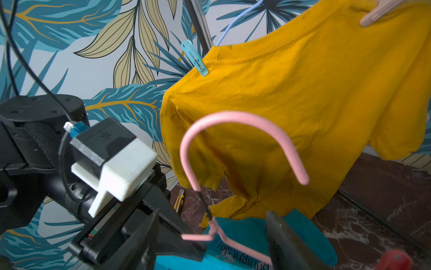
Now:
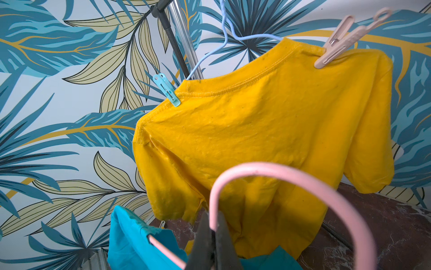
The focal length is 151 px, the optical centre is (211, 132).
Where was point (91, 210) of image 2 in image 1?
hidden
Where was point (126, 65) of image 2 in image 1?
[135, 35]
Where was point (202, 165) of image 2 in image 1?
[226, 136]
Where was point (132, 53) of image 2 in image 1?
[140, 21]
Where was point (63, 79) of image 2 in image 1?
[74, 53]
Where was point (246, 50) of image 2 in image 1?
[264, 11]
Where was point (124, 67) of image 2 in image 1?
[133, 37]
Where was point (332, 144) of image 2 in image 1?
[361, 111]
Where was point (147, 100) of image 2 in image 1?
[158, 73]
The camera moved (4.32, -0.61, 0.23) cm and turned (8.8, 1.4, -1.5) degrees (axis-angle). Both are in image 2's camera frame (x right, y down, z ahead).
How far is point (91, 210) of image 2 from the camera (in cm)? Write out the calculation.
Same point in image 1: hidden, so can't triangulate
Estimated depth ≈ 57.6 cm
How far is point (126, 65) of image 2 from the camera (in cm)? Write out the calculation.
Same point in image 1: (135, 35)
Lens distortion: small, but non-square pixels can throw off triangulation
Estimated depth ≈ 56.4 cm
